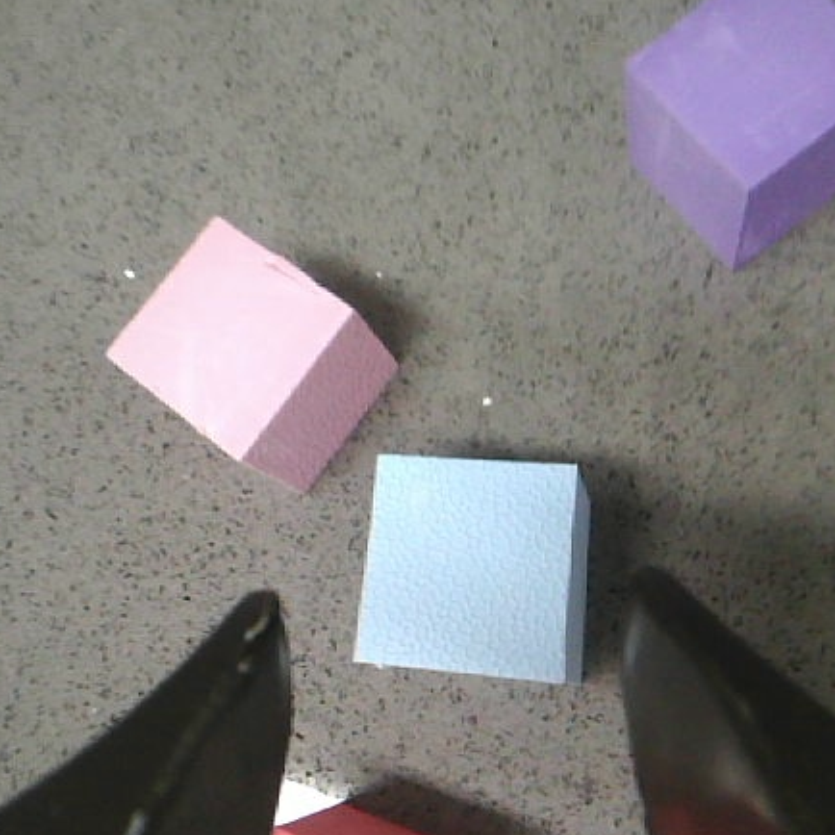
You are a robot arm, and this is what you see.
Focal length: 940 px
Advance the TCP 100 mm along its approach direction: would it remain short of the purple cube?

yep

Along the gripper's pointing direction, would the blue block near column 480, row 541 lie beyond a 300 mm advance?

nope

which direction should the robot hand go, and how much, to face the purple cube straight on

right by 91 mm, then up by 53 mm

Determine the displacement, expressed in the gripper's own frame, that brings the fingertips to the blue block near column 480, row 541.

right by 5 mm, then down by 61 mm, then forward by 136 mm

